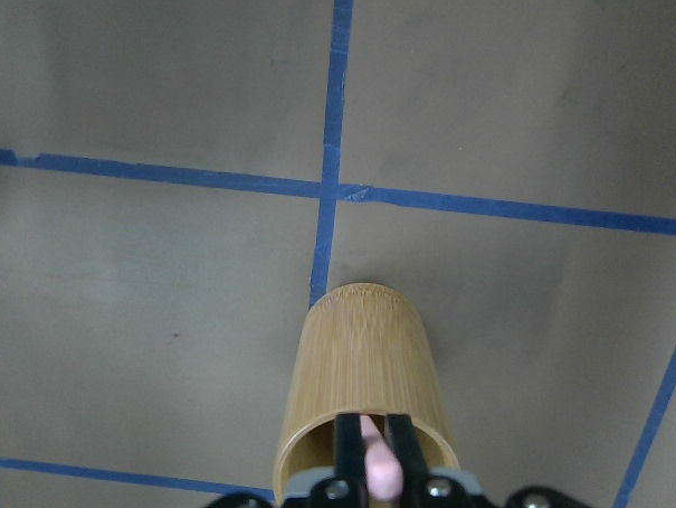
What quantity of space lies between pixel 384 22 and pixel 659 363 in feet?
0.898

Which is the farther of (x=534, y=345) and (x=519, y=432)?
(x=519, y=432)

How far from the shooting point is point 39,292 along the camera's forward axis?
1.109ft

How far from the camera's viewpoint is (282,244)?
31.8cm

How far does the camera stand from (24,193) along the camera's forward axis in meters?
0.314

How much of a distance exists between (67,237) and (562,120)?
0.301 meters

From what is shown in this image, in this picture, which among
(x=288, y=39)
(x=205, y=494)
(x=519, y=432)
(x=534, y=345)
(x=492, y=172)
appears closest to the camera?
(x=288, y=39)

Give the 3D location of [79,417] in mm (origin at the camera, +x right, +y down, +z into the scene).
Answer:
(-188, 119, 373)

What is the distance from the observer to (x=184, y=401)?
364 mm

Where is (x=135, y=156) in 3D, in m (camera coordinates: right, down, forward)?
(-0.118, -0.057, 0.303)

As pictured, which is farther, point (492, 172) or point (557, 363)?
point (557, 363)

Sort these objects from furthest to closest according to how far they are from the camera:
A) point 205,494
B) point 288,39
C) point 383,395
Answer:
point 205,494
point 288,39
point 383,395

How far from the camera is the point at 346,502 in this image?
0.109 m

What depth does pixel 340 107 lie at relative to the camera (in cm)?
28.8

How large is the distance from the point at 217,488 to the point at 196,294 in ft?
0.532

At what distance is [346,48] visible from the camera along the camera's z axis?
277 millimetres

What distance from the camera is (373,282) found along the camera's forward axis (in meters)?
0.325

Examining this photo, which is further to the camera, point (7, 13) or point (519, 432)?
point (519, 432)

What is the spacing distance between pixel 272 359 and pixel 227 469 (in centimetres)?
10.4

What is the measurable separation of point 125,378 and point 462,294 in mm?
236

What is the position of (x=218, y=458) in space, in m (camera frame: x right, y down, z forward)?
(-0.088, 0.151, 0.381)

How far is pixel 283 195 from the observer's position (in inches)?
12.09

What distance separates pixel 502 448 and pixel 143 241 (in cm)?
28.1
